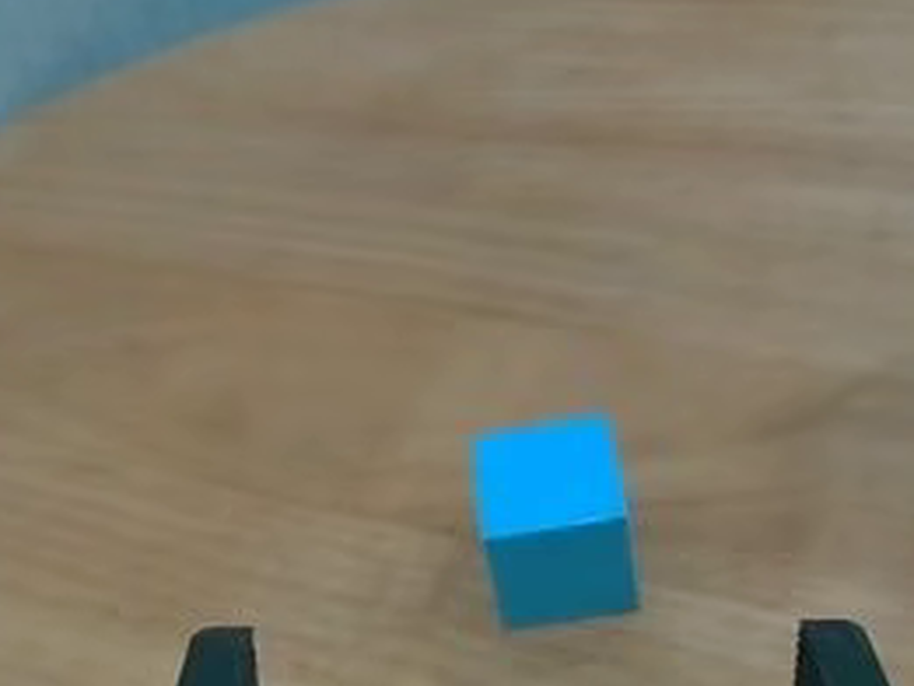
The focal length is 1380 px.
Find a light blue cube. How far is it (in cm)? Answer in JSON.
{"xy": [544, 481], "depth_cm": 28.5}
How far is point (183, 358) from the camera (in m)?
0.386
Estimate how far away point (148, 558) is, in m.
0.329
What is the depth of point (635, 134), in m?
0.435
